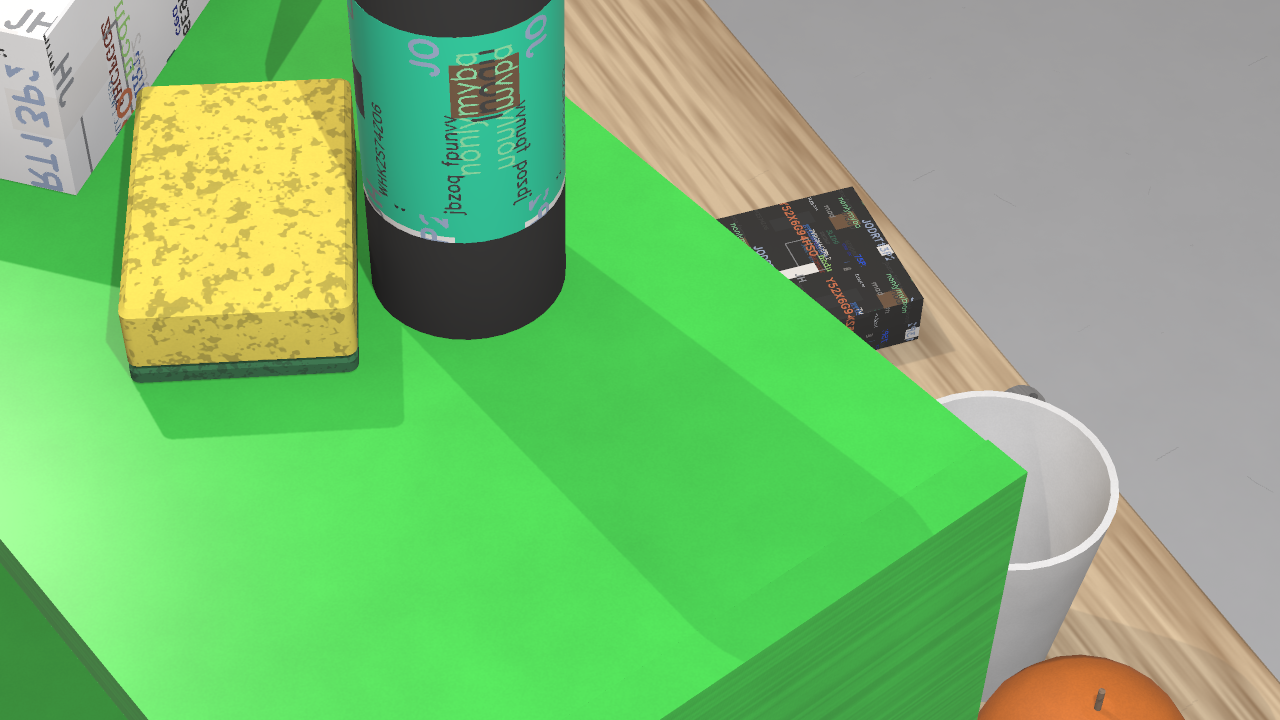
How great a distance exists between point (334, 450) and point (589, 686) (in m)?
0.111

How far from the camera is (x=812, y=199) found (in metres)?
1.099

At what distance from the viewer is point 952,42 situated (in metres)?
2.447

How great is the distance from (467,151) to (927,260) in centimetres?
158.9

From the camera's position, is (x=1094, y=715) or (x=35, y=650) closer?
(x=1094, y=715)

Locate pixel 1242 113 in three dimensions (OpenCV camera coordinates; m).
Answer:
(0.597, -0.244, 2.377)

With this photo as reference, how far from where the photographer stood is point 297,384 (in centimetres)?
70.6

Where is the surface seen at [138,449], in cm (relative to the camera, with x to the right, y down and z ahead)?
(-14.4, 2.6, 68.8)

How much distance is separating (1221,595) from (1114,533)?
100.2 centimetres

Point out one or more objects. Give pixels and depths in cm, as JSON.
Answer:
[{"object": "sponge", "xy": [241, 232], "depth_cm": 70.8}]

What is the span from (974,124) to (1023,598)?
152.8cm

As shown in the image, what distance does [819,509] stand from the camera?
67.7 cm

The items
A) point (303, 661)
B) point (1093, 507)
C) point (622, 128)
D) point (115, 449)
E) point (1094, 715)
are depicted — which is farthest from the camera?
point (622, 128)

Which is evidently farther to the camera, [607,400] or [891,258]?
[891,258]

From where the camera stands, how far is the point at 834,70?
2412mm

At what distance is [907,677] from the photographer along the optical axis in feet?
2.353

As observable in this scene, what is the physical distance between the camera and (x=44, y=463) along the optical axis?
68.3 cm

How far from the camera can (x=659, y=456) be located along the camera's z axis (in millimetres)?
689
